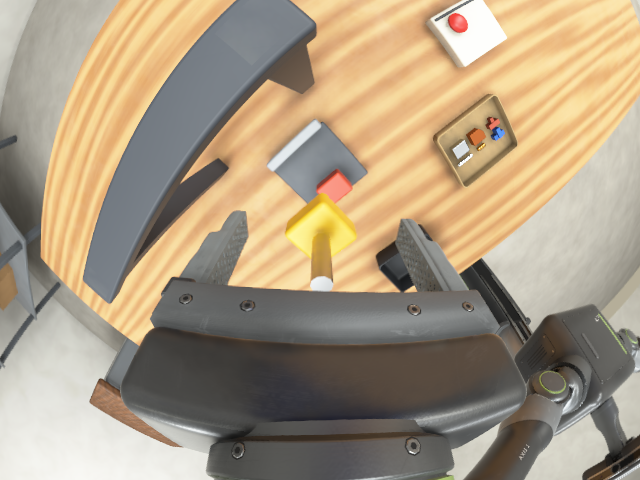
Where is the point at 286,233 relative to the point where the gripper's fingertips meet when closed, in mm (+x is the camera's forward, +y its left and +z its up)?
(61, 33, -3)

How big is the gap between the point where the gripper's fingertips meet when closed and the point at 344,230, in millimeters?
60

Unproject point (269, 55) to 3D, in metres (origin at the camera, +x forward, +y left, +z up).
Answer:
(0.080, 0.020, 0.074)

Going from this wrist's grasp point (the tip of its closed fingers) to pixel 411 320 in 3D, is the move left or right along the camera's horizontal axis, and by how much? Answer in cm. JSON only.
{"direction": "right", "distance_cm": 2.5}

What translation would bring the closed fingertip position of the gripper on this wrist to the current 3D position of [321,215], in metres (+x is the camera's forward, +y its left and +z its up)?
(0.049, 0.001, 0.012)

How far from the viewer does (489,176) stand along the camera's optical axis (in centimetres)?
42.2

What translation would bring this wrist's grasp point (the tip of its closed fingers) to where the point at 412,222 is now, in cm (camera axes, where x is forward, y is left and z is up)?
(-1.0, -5.7, 0.3)

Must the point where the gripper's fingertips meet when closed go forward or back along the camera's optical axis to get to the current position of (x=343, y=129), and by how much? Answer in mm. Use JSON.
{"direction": "forward", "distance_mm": 225}

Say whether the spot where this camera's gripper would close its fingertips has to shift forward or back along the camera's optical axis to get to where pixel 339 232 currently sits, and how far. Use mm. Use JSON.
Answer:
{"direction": "forward", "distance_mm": 58}

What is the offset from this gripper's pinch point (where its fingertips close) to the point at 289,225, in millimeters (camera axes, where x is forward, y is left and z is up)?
(65, 30, 5)

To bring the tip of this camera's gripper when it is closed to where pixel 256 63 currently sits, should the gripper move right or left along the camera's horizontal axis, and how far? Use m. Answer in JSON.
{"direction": "left", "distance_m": 0.028}

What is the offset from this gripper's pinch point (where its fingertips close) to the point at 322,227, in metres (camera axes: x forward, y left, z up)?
(0.055, 0.000, 0.003)

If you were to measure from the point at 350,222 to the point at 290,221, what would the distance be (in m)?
0.06

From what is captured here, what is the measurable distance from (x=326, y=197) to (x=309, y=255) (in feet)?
0.18

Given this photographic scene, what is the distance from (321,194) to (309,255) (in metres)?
0.06

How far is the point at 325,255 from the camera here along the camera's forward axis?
0.619ft

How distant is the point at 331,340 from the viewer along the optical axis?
0.06 metres

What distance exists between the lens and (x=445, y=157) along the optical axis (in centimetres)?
39.2

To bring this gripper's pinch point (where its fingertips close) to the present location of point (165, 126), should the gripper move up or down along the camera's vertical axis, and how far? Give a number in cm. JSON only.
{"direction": "up", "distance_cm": 4.4}

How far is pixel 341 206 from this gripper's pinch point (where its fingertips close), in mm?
306
